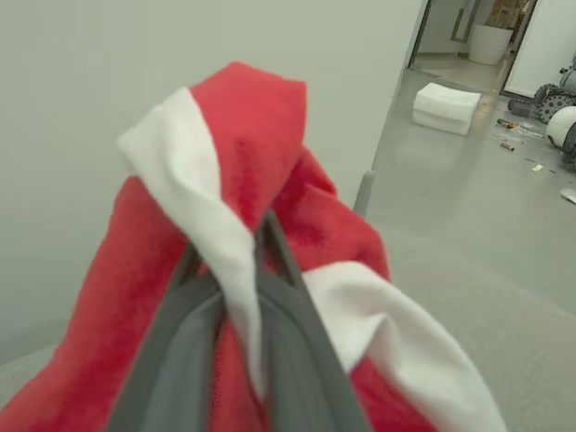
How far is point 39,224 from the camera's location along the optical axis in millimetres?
527

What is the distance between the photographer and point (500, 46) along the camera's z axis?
423.8 cm

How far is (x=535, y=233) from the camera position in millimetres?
1853

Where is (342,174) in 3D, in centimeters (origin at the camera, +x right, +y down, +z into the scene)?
(11.8, -9.2, 102.6)

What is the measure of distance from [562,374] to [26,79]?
57.9cm

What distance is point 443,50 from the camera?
4.578 m

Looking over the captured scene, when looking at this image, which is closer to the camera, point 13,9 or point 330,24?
point 13,9

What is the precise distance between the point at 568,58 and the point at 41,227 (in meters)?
3.964

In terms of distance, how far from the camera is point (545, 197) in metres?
2.179

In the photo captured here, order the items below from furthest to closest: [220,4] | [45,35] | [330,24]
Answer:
[330,24], [220,4], [45,35]

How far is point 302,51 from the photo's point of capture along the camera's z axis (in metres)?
0.758

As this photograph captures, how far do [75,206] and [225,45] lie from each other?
0.304 m

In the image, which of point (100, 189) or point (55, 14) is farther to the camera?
point (100, 189)

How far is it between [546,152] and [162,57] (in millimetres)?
2772

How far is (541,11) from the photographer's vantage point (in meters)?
3.528

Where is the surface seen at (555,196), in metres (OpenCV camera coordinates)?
(1.190, -0.089, 2.201)

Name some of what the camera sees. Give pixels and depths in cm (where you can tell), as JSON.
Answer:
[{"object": "garment", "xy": [250, 124]}, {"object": "white foam block", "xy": [446, 108], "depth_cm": 248.8}]

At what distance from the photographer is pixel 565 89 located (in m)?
3.215
